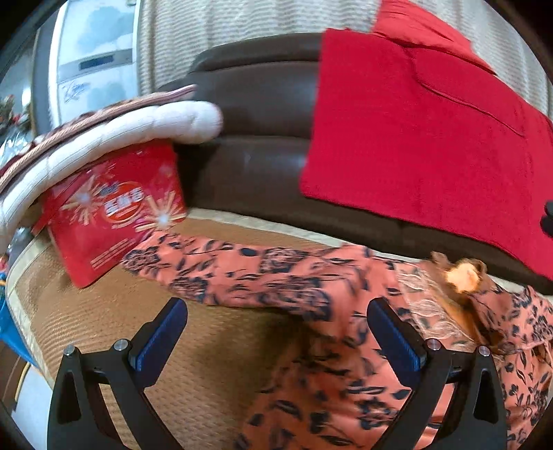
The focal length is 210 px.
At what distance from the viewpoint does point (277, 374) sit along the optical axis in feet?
0.591

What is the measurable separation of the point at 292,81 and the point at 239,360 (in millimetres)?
521

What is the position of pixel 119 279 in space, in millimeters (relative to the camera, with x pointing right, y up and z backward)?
(-256, -72, -272)

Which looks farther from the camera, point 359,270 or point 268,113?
point 268,113

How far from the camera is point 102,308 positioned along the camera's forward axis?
22.5 cm

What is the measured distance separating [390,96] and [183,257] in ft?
1.586

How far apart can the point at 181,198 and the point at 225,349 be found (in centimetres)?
32.9

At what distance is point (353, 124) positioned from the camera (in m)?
0.344

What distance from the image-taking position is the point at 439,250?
329 mm

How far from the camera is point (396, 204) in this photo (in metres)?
0.340

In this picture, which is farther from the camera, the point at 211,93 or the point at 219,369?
the point at 211,93

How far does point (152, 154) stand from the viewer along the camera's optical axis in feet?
1.070

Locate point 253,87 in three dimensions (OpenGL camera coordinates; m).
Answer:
(-0.054, 0.357, -0.420)

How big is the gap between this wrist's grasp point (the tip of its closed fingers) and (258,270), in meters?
0.164

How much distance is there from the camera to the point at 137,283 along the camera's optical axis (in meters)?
0.271

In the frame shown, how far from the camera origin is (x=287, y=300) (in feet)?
0.678

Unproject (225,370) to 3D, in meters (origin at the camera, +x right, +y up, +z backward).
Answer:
(-0.053, -0.140, -0.185)

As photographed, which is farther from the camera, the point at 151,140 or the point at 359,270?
the point at 151,140

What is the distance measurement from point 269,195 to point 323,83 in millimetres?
271

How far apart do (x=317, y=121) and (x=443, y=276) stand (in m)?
0.366

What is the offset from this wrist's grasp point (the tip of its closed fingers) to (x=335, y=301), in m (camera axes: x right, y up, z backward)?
(0.058, -0.029, -0.065)

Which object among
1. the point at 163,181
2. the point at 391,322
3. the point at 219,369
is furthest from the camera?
the point at 163,181

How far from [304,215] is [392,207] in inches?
6.68

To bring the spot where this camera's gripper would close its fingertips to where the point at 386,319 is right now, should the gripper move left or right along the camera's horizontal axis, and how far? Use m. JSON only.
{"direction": "right", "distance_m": 0.053}

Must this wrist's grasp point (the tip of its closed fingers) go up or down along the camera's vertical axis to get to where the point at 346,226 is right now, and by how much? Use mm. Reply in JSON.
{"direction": "up", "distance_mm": 52}

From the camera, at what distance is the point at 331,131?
36.1 centimetres

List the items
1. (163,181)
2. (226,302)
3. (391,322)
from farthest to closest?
1. (163,181)
2. (226,302)
3. (391,322)
